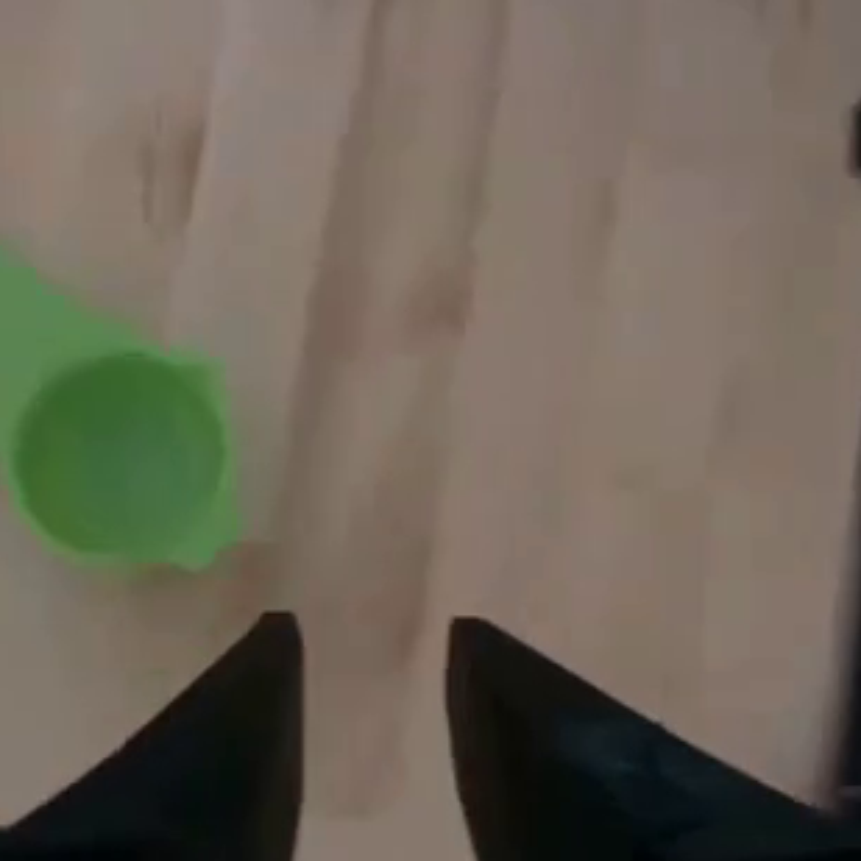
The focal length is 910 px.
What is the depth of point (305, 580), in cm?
28.0
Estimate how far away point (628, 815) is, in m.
0.062
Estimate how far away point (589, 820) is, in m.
0.068
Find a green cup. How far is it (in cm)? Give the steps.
Location: (96, 413)
Edge pixels: (5, 480), (99, 312)
Span in the image = √((99 - 5)² + (480 - 312)²) = 193 px
Physical span ≈ 5.3 cm
Depth = focal length × physical span / span in the image = 910 × 5.3 / 193 = 25.0 cm
